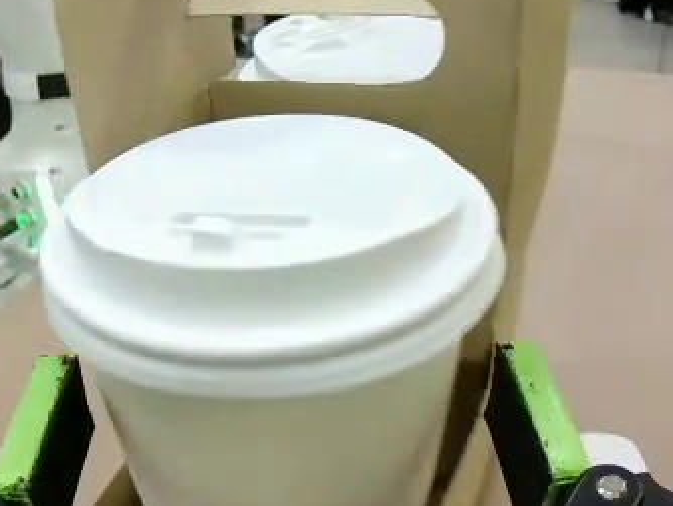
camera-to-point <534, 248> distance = 434 millimetres
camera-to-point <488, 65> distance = 177 millimetres
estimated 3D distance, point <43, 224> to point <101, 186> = 614 millimetres
